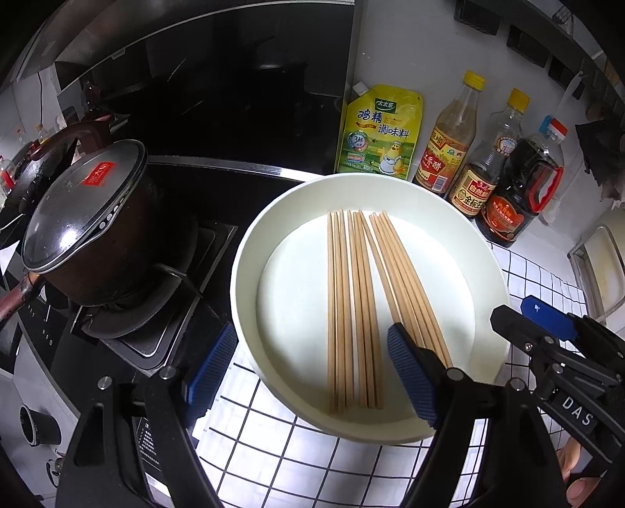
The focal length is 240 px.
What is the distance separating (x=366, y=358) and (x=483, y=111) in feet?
1.282

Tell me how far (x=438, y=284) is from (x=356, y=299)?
11.1 centimetres

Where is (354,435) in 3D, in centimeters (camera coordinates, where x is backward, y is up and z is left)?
(-13.3, -12.0, -2.9)

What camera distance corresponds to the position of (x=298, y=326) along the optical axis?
0.757 feet

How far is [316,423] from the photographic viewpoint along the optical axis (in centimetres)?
13.5

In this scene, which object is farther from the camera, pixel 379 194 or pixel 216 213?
pixel 216 213

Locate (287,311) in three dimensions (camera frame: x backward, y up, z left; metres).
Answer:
(-0.239, -0.050, 0.025)

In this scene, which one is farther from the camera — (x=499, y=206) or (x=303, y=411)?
(x=499, y=206)

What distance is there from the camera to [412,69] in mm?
253

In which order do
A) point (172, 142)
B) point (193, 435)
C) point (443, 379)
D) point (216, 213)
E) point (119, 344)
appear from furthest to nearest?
point (172, 142)
point (216, 213)
point (119, 344)
point (193, 435)
point (443, 379)

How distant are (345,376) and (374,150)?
34.1 centimetres

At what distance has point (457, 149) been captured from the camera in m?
0.271

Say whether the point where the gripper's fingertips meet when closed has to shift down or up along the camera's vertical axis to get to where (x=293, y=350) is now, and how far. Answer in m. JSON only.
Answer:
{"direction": "down", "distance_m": 0.049}

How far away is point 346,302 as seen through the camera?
245 millimetres

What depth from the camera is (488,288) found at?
22.9 centimetres

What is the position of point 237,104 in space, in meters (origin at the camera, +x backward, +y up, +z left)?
(-0.305, 0.250, 0.118)

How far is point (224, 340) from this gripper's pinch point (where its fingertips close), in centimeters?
5.2

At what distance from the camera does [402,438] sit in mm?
129

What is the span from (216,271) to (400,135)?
0.348 meters

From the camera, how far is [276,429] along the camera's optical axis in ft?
0.625

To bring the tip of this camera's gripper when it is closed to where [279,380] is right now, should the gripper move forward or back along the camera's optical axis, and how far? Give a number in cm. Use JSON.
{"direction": "forward", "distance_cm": 6.0}

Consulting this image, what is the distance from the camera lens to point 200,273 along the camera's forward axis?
11.00 inches

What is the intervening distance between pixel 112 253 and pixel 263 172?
0.976 feet

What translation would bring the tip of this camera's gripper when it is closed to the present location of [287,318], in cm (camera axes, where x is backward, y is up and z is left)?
(-10.4, -2.1, 2.4)

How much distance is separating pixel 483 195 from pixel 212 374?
16.41 inches

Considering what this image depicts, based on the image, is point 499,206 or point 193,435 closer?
point 193,435

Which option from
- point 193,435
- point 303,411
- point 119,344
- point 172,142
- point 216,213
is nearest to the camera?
point 303,411
